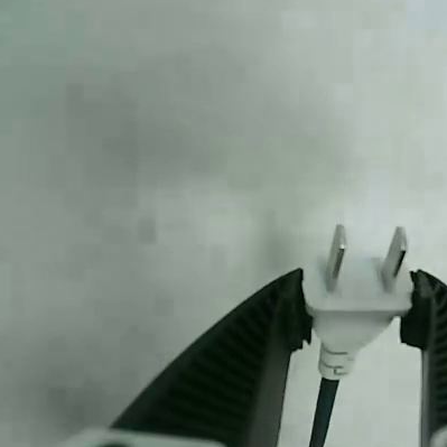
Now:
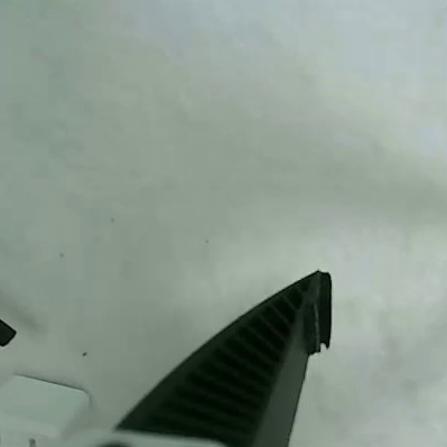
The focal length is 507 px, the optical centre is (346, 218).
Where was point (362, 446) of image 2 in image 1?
hidden
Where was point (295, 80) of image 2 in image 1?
out of view
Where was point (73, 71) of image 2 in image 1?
out of view
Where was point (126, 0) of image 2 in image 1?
out of view
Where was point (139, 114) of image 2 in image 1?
out of view
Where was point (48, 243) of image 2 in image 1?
out of view
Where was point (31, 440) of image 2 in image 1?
out of view
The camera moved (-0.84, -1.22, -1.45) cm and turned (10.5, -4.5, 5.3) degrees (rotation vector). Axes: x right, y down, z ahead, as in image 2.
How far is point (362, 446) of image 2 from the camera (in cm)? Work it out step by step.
Match in image 1: hidden, so can't triangulate
Depth ~ 19.7 cm
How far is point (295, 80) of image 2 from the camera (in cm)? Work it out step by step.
Match in image 1: out of view, so can't triangulate
Depth ~ 15.7 cm
